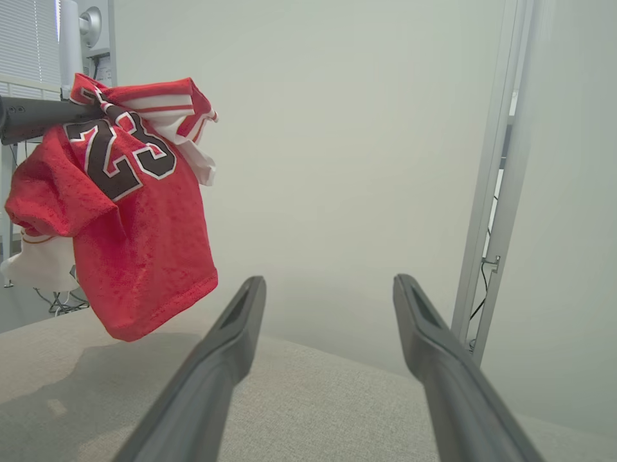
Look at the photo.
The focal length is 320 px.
What distance is the post seen at (511,192) from the camera at? Reply in plain English. -> Looks like 55.1 cm.
Please tell me the depth of pixel (491,321) as seen from the camera. Reply in plain English. -> That's 59.5 cm.
Quick one: depth of pixel (100,442)? Reply in plain English. -> I'd estimate 28.5 cm.
please estimate depth for pixel (393,65)
Reply in plain English. -> About 60.1 cm from the camera.
What is the depth value of pixel (437,254)? Reply in plain English. -> Depth: 61.7 cm.
what is distance of pixel (357,201) to the camera
Reply in plain English. -> The depth is 67.5 cm.
